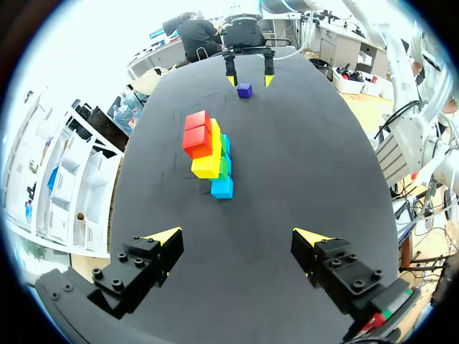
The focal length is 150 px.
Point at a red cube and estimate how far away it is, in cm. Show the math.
Pixel: (196, 145)
Edge pixels: (193, 128), (200, 157)
Size in the image = sqrt((200 - 193)^2 + (157 - 128)^2) = 30 px
Actual size ≈ 3.9 cm
Distance from the camera = focal length * actual size / size in the image = 150 * 3.9 / 30 = 19.5 cm
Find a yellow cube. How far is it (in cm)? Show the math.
Pixel: (206, 166)
Edge pixels: (192, 163), (219, 163)
Size in the image = 219 - 192 = 27 px
Actual size ≈ 3.8 cm
Distance from the camera = focal length * actual size / size in the image = 150 * 3.8 / 27 = 21.1 cm
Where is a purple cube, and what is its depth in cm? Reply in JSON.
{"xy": [244, 89], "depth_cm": 34.2}
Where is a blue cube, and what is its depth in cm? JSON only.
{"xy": [222, 188], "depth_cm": 24.1}
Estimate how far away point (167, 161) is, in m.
0.331
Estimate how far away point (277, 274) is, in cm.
19.4
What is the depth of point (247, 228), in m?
0.236
